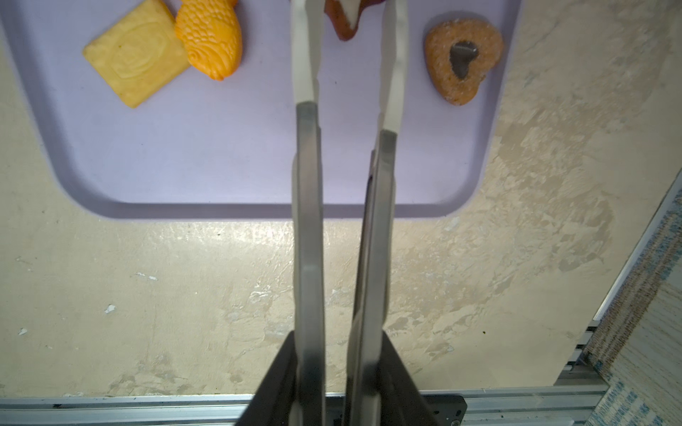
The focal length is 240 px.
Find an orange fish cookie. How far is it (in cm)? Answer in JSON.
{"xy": [207, 24], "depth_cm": 13.7}
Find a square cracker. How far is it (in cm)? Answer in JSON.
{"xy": [136, 55], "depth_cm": 14.7}
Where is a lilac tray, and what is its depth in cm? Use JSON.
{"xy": [193, 156], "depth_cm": 18.0}
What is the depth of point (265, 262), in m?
0.22
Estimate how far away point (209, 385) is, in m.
0.26
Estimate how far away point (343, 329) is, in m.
0.25
